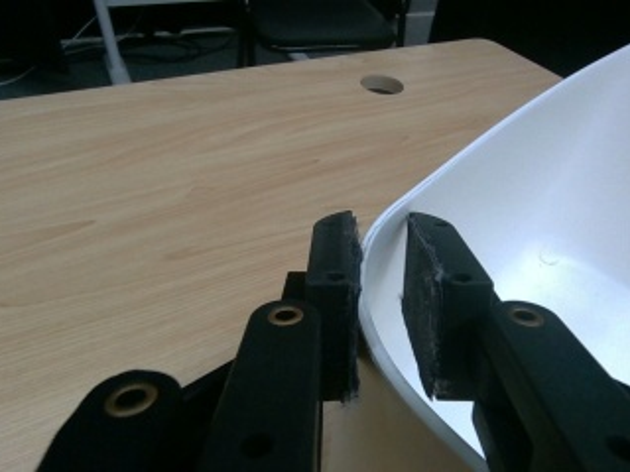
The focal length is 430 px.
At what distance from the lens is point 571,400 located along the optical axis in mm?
50

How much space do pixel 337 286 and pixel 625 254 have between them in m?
0.25

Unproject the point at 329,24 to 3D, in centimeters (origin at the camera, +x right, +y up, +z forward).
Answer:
(4.0, 54.4, 109.6)

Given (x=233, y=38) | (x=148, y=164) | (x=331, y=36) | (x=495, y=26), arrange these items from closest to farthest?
(x=148, y=164) < (x=331, y=36) < (x=495, y=26) < (x=233, y=38)

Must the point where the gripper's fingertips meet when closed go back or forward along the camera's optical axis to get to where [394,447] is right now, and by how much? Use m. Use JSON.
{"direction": "back", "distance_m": 0.031}

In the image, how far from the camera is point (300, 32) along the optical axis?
3.435 ft

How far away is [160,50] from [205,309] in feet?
6.33

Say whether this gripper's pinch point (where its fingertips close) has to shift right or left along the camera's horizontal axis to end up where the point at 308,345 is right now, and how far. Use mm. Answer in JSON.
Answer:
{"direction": "left", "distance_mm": 17}

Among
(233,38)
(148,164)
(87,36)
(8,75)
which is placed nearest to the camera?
(148,164)

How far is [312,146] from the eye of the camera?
382mm

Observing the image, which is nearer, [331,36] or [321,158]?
[321,158]

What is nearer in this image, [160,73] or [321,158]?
[321,158]

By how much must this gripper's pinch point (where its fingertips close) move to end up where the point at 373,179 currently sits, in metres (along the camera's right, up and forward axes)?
(0.032, 0.054, 0.239)

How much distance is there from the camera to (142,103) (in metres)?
0.42

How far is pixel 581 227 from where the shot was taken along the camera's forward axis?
0.25 m

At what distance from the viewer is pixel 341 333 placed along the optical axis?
7.8 cm

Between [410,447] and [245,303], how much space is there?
0.19m

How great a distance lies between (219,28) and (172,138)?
1953 mm

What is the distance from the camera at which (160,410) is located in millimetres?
56

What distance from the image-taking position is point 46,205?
30.8 cm

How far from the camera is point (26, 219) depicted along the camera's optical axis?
0.30m

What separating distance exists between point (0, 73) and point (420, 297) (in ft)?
6.62

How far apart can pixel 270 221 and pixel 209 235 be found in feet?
0.14

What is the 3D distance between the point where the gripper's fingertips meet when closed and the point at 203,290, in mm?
173

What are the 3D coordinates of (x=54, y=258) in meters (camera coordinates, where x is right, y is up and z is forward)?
(-0.161, -0.014, 0.274)

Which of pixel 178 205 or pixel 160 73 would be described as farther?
pixel 160 73

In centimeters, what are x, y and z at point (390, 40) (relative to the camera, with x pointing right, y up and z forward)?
(19.8, 50.9, 109.9)
